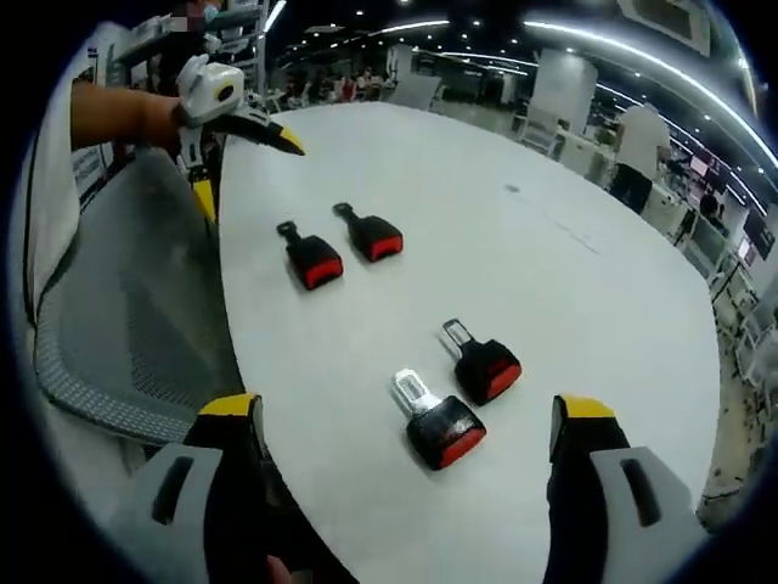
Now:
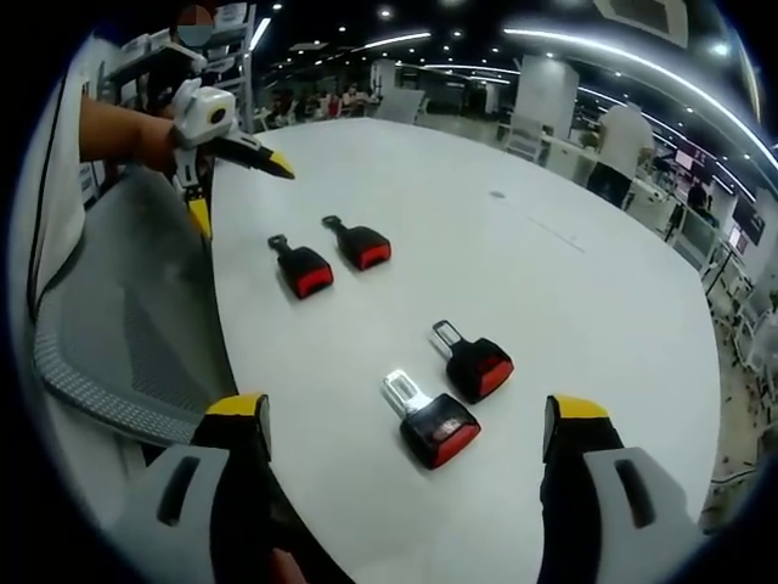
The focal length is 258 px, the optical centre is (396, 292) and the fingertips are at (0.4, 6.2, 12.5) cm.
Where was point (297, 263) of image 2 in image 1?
[306, 253]
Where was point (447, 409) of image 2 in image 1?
[456, 411]
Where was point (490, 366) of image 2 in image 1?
[499, 370]
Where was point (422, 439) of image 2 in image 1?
[428, 440]
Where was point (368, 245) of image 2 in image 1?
[380, 236]
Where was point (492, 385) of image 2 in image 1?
[500, 388]
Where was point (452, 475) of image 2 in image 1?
[457, 477]
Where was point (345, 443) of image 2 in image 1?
[350, 443]
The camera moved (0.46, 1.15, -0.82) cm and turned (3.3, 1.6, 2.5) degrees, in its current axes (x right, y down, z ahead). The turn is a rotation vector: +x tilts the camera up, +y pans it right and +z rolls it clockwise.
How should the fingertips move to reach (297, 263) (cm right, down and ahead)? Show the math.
In image 1: (306, 253)
Lens distortion: small
Corrected for the turn = (306, 253) rotated by (-3.3, -1.6, -2.5) degrees = (297, 272)
Disparity in y = 272 - 263 = 9 px, too small to triangulate
Depth ≈ 31.0 cm
Right of the camera ≈ -12.6 cm
Down from the camera ≈ -3.7 cm
Offset = (right, down, depth) - fingertips = (-12.6, -3.7, 31.0) - (0.4, 6.2, 12.5) = (-13.0, -9.9, 18.5) cm
Is that point where the fingertips would close? no
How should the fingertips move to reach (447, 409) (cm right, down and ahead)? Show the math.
In image 1: (456, 411)
Lens distortion: too large to triangulate
Depth ≈ 19.6 cm
Right of the camera ≈ 4.3 cm
Down from the camera ≈ 9.7 cm
Offset = (right, down, depth) - fingertips = (4.3, 9.7, 19.6) - (0.4, 6.2, 12.5) = (3.9, 3.5, 7.1) cm
Is that point where the fingertips would close? no
